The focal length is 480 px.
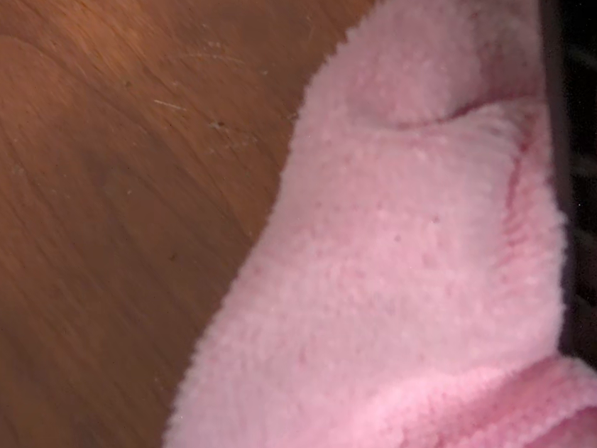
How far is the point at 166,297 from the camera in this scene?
0.143 meters

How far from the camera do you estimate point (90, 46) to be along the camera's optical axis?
164 mm

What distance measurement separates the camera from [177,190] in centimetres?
14.9

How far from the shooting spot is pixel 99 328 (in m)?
0.145

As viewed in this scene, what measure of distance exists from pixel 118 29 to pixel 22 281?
76 millimetres

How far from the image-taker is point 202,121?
6.02 inches

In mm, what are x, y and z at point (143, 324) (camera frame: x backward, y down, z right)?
(-143, 25, -40)

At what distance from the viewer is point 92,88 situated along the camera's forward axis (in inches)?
6.33

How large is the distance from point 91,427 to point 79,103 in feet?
0.285

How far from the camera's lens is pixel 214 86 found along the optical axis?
0.155 meters

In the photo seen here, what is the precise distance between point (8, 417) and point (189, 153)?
0.258ft

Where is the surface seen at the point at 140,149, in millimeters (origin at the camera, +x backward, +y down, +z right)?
(-154, -21, -45)

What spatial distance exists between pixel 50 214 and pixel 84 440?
0.193 ft

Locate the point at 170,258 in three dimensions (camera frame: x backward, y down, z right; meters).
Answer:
(-0.145, 0.009, -0.034)

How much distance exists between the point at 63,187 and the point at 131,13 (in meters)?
0.056

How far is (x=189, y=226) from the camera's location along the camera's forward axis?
0.481 feet

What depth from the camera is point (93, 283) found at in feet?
0.484
